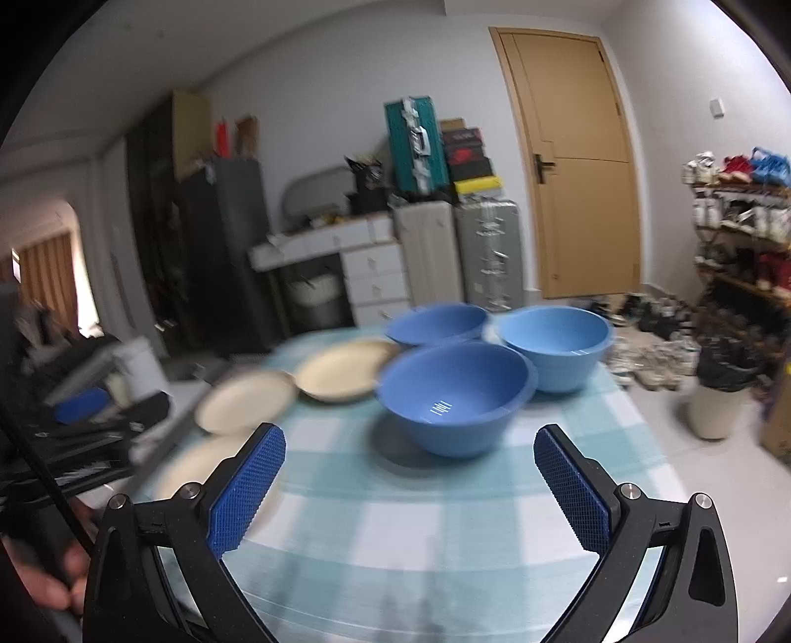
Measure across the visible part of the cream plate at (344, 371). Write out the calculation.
True span ≈ 17.8 cm
Edge pixels: (297, 386), (392, 357)
Span in the image = sqrt((392 - 297)^2 + (386 - 357)^2) = 99 px
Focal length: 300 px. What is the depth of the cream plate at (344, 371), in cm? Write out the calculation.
Distance from the camera = focal length * true span / span in the image = 300 * 17.8 / 99 = 53.9 cm
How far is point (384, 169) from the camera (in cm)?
163.8
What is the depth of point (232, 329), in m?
1.86
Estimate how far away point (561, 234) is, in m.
1.84
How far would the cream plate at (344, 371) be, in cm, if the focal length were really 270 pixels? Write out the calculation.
Distance from the camera = focal length * true span / span in the image = 270 * 17.8 / 99 = 48.5 cm
